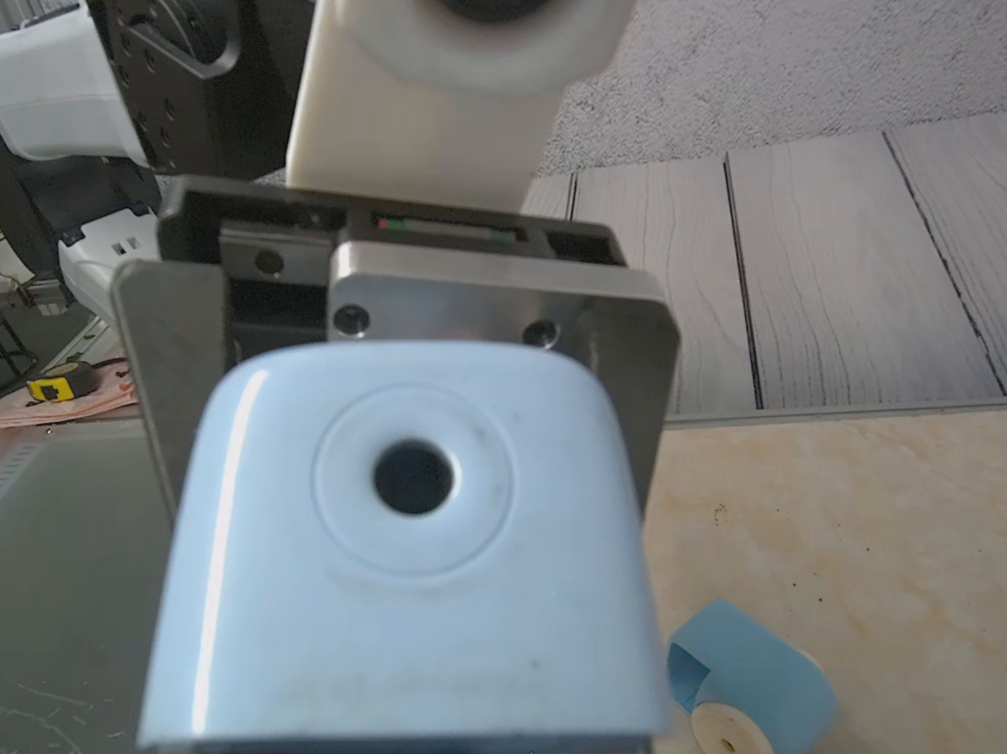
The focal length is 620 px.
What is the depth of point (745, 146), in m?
0.544
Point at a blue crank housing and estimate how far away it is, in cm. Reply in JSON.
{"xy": [749, 703], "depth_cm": 33.9}
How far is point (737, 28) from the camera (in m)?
0.496
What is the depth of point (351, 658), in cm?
6.3
